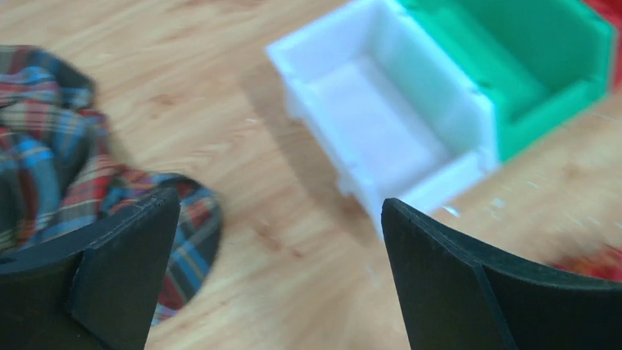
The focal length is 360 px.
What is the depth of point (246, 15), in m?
0.41
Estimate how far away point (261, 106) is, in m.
0.37
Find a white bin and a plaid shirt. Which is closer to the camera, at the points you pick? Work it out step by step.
White bin: at (393, 110), depth: about 35.2 cm
Plaid shirt: at (20, 149), depth: about 29.2 cm
Comparison: 29.2 < 35.2
Closer: plaid shirt
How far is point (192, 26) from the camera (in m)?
0.41
